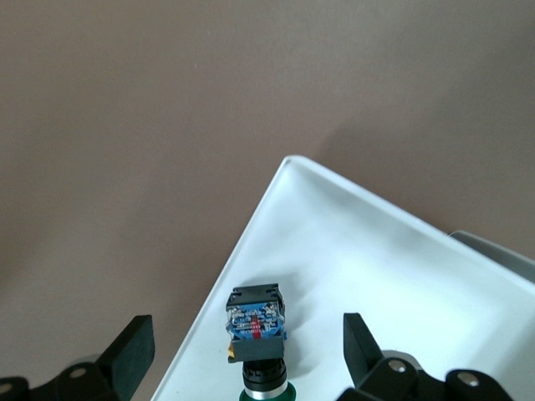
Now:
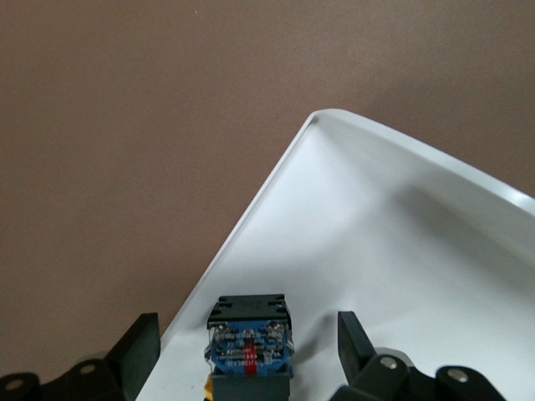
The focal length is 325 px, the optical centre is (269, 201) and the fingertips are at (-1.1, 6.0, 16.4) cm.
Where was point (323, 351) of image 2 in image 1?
[308, 321]
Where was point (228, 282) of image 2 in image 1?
[238, 277]
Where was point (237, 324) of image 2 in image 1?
[245, 306]
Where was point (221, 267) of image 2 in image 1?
[233, 266]
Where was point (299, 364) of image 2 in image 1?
[292, 331]
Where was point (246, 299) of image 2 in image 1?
[251, 289]
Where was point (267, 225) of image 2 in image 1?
[262, 236]
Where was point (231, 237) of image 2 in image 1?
[238, 246]
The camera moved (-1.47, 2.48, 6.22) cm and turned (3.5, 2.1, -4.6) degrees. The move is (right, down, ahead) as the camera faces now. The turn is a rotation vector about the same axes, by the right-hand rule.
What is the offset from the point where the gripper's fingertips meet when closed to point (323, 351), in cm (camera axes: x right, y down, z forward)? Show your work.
Match in image 1: (308, 321)
Lens distortion: small
Corrected for the turn = (308, 321) rotated by (-3.5, -2.1, 4.6) degrees = (286, 346)
Parallax in x = 286 - 323 = -37 px
Pixels from centre = 286 - 269 = 17 px
Depth = (focal length * move right - pixels from centre * move ahead) / parallax = (325 * (-1.47) - 17 * 6.22) / (-37) = (-477.75 - 105.74) / (-37) = -583.49 / (-37) = 15.8 cm
Right of the camera = (x - centre x) * depth / focal length = (323 - 269) * 15.8 / 325 = 2.6 cm
Down from the camera = (y - centre y) * depth / focal length = (351 - 201) * 15.8 / 325 = 7.3 cm
From the fingertips = (right, down, depth) - fingertips = (2.6, 7.3, 15.8) - (-1.1, 6.0, 16.4) = (3.7, 1.3, -0.6) cm
Is that point where the fingertips would close? maybe
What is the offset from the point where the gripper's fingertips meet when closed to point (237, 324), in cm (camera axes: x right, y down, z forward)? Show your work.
Match in image 1: (245, 306)
Lens distortion: small
Corrected for the turn = (245, 306) rotated by (-3.5, -2.1, 4.6) degrees = (223, 326)
Parallax in x = 223 - 237 = -14 px
Pixels from centre = 223 - 269 = -46 px
Depth = (focal length * move right - pixels from centre * move ahead) / parallax = (325 * (-1.47) - (-46) * 6.22) / (-14) = (-477.75 - (-286.12)) / (-14) = -191.63 / (-14) = 13.7 cm
Right of the camera = (x - centre x) * depth / focal length = (237 - 269) * 13.7 / 325 = -1.3 cm
Down from the camera = (y - centre y) * depth / focal length = (324 - 201) * 13.7 / 325 = 5.2 cm
From the fingertips = (right, down, depth) - fingertips = (-1.3, 5.2, 13.7) - (-1.1, 6.0, 16.4) = (-0.2, -0.8, -2.7) cm
Is that point where the fingertips would close? maybe
